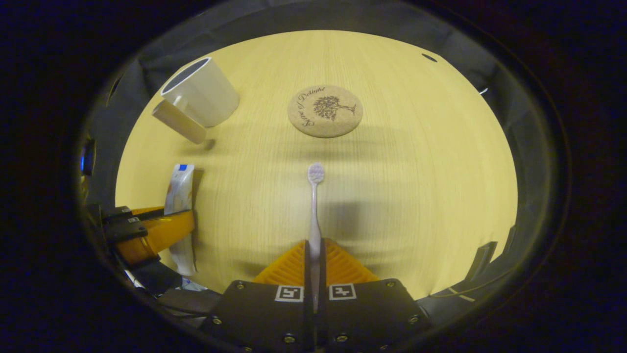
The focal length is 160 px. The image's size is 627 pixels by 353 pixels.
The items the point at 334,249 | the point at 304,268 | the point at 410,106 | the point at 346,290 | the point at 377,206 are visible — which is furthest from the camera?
the point at 410,106

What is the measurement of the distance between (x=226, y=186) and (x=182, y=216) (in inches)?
2.66

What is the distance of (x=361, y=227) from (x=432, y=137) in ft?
0.528

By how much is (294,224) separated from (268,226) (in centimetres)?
2.7

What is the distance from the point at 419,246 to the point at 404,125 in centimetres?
16.6

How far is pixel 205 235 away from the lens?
149mm

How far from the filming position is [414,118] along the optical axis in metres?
0.164

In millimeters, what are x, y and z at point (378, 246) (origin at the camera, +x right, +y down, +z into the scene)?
(66, 77, 138)

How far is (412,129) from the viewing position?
0.161 meters

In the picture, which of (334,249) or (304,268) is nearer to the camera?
(304,268)

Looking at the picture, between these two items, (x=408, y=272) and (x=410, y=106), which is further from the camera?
(x=410, y=106)

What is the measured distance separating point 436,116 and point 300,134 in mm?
205

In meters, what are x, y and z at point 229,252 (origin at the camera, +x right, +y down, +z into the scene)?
(-0.097, 0.093, 0.144)

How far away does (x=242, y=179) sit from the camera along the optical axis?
0.160 meters

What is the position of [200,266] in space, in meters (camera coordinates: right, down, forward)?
(-0.157, 0.134, 0.141)

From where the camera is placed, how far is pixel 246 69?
209 mm

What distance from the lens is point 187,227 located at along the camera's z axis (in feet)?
0.412

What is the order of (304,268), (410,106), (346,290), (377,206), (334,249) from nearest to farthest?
1. (346,290)
2. (304,268)
3. (334,249)
4. (377,206)
5. (410,106)

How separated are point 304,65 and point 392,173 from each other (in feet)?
0.778

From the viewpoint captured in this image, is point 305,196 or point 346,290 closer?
point 346,290

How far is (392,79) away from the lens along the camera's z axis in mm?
182

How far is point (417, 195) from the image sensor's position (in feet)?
0.477

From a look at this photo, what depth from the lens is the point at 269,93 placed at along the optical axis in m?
0.185
